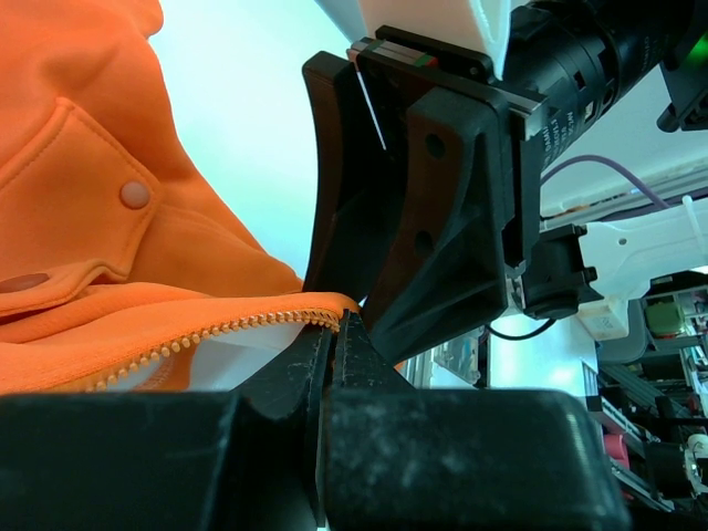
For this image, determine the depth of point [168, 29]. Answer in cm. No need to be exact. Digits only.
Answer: 33
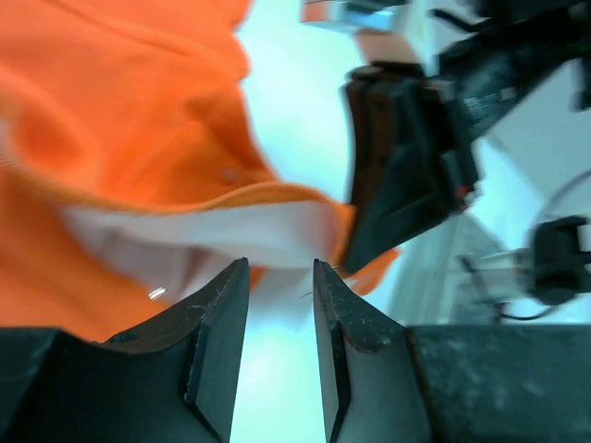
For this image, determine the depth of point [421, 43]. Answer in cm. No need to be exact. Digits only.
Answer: 20
